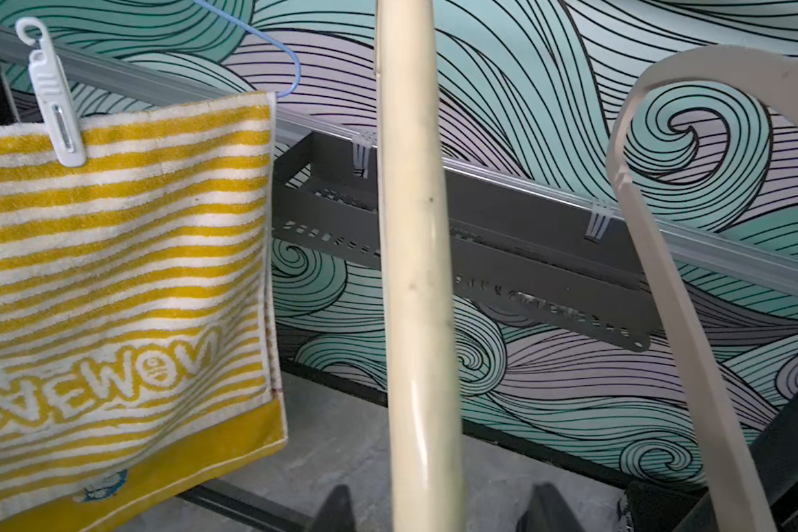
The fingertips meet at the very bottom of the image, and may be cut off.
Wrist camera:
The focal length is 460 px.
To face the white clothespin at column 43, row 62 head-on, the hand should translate 8.3 inches left and 2.4 inches up.
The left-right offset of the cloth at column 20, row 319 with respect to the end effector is 10.5 inches left.
